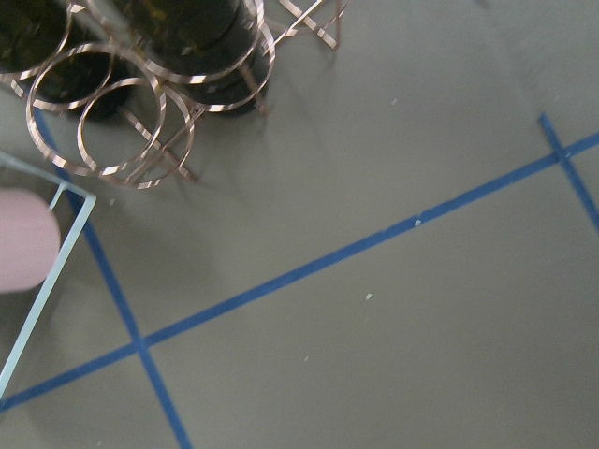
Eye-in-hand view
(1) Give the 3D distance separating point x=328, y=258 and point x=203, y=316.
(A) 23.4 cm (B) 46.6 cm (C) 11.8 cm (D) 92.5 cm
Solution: (C)
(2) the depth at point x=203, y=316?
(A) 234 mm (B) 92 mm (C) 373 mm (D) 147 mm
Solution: (C)
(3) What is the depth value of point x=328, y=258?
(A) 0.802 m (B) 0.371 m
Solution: (B)
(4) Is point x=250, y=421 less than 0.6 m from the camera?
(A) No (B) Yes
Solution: (B)
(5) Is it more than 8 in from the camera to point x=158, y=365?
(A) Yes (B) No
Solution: (A)
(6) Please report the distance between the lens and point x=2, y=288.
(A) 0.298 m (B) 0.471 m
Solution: (A)
